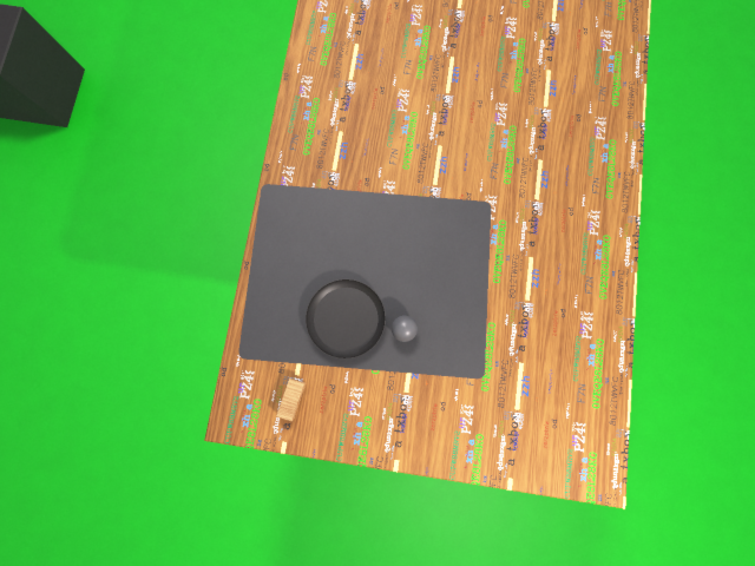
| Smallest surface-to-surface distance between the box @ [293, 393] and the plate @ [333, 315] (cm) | 5.7 |
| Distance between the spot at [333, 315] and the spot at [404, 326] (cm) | 12.5 |
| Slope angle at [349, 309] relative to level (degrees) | 0 |
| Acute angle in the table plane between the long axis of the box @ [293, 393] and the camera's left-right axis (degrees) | 72 |
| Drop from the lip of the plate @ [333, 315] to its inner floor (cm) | 1.2 |
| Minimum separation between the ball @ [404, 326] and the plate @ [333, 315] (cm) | 1.1 |
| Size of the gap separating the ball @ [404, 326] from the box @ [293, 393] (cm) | 16.3 |
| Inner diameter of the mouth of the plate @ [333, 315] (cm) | 13.1 |
